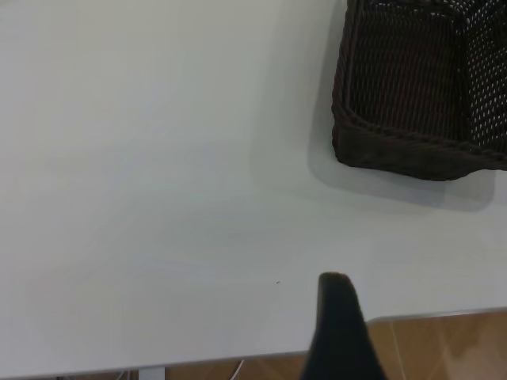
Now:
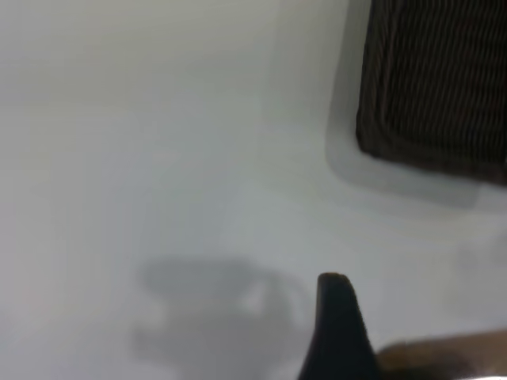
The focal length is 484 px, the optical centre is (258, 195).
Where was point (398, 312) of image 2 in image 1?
[381, 295]
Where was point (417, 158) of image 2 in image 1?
[382, 147]
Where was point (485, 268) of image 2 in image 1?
[457, 258]
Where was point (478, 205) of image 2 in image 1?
[444, 206]
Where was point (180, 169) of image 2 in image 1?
[184, 175]
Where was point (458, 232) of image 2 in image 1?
[429, 227]
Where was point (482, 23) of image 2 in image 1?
[430, 70]
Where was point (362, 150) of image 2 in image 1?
[339, 160]
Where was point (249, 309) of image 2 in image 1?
[242, 291]
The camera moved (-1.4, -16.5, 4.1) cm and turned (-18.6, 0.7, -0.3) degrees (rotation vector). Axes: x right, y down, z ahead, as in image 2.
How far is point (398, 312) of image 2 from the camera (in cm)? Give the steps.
Match in image 1: (381, 295)
Lens distortion: small
With the camera's turn undone = (381, 295) rotated by (18.6, -0.7, 0.3) degrees = (373, 137)
Disparity in y = 137 − 312 = -175 px
Pixels from centre = 137 − 195 = -58 px
Depth = (focal length × move down − pixels from centre × move ahead) / disparity = (484 × (-16.5) − (-58) × 4.1) / (-175) = (-7986 − (-237.8)) / (-175) = -7748.2 / (-175) = 44.3 cm
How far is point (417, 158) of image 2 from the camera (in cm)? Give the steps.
Match in image 1: (382, 147)
Lens distortion: small
With the camera's turn undone = (382, 147) rotated by (18.6, -0.7, 0.3) degrees = (387, -22)
Disparity in y = -22 − 158 = -180 px
Pixels from centre = -22 − 195 = -217 px
Depth = (focal length × move down − pixels from centre × move ahead) / disparity = (484 × (-16.5) − (-217) × 4.1) / (-180) = (-7986 − (-889.7)) / (-180) = -7096.3 / (-180) = 39.4 cm
